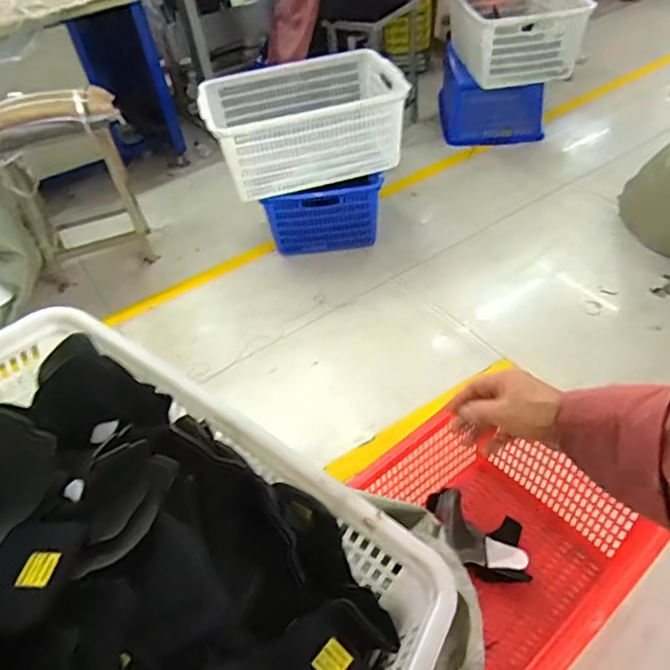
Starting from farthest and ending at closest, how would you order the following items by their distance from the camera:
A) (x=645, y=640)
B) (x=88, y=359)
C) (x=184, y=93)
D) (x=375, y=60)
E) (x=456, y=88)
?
1. (x=184, y=93)
2. (x=456, y=88)
3. (x=375, y=60)
4. (x=645, y=640)
5. (x=88, y=359)

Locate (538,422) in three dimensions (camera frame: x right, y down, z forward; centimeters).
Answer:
(18.5, 7.9, 50.2)

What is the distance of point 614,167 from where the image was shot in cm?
186.2

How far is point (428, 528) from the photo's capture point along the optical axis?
0.70 meters

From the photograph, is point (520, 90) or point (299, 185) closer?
point (299, 185)

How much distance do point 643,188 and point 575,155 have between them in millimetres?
560

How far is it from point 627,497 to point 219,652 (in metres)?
0.40

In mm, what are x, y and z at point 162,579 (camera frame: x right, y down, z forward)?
(-162, 230, 520)

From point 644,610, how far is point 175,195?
1895 mm

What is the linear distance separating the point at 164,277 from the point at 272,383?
2.171 ft

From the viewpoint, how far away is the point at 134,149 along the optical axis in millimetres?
2209

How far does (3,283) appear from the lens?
4.970ft

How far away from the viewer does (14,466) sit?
1.800 ft

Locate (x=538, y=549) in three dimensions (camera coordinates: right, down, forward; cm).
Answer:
(39.5, 41.7, 107.4)

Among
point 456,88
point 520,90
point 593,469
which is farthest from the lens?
point 456,88

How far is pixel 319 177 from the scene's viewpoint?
5.297 ft

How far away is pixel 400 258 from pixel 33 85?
1350 millimetres

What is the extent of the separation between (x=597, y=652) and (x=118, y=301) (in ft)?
5.31

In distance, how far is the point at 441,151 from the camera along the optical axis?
2318 millimetres

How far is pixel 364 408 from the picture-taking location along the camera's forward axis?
1392 mm

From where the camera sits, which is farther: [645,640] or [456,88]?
[456,88]

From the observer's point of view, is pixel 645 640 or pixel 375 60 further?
pixel 375 60

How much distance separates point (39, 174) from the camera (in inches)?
69.47
